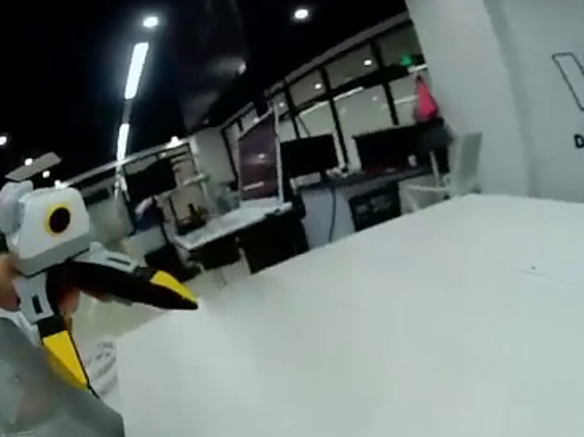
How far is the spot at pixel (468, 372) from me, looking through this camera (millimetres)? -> 260 millimetres.
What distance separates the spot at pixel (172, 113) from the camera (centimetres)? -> 431.3 centimetres.
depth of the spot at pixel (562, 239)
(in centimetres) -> 51.8 centimetres.
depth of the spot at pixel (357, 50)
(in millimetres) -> 3505 millimetres.
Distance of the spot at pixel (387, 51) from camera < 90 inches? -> Nope.
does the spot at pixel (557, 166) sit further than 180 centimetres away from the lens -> Nope.
